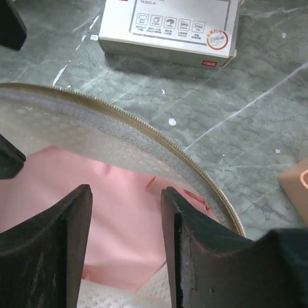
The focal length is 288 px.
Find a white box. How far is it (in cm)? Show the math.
Position in the image: (169, 30)
Edges: (99, 33), (236, 33)
Apparent size = 236 - 99 = 137 px
Real size ~ 11.4 cm
Depth = focal length * real size / apparent size = 288 * 11.4 / 137 = 24.0 cm
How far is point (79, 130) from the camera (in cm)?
13.2
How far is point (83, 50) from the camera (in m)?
0.278
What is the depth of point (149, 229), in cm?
20.4
